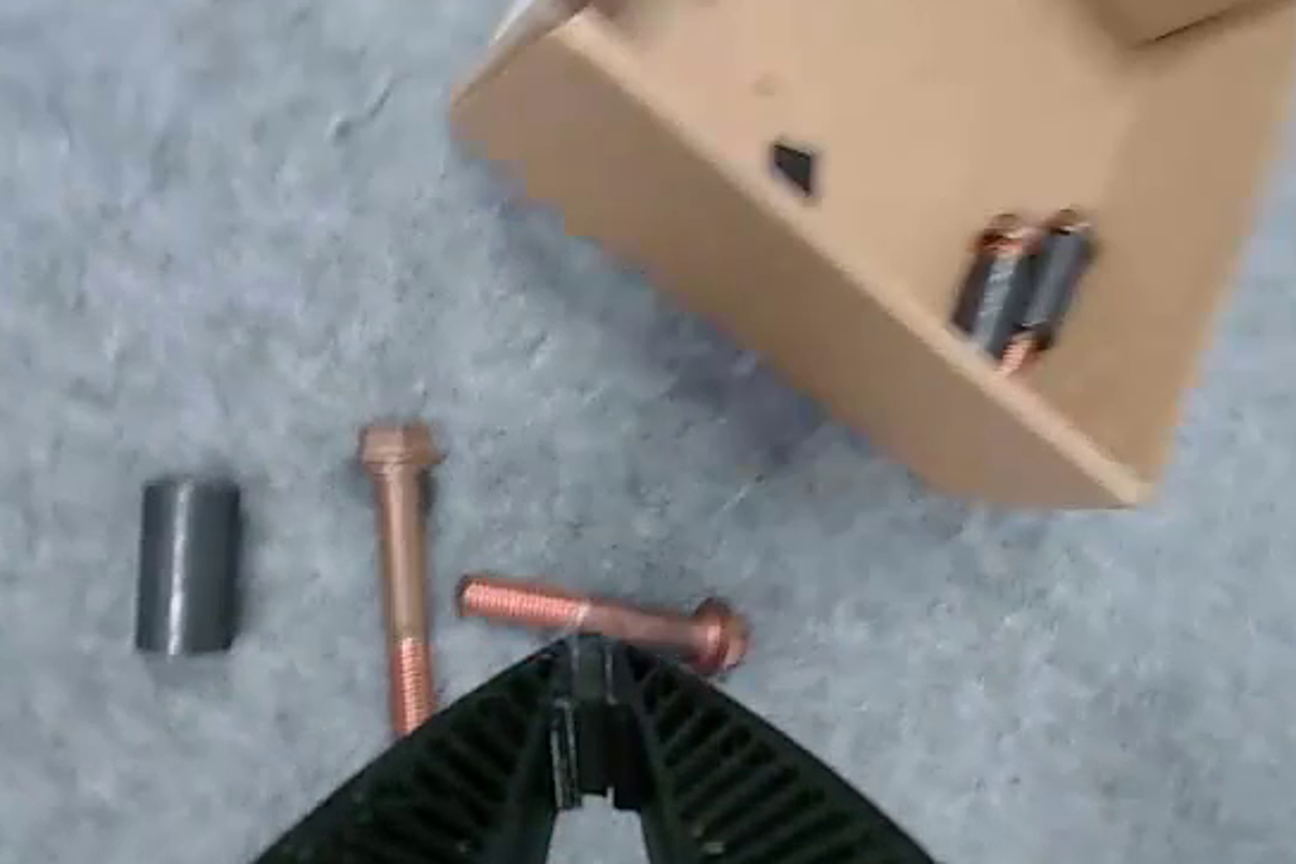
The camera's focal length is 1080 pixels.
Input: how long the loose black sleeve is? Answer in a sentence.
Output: The longest visible dimension of the loose black sleeve is 34 millimetres.
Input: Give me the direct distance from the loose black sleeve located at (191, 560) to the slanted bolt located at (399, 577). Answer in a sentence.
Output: The distance from the loose black sleeve to the slanted bolt is 41 millimetres.
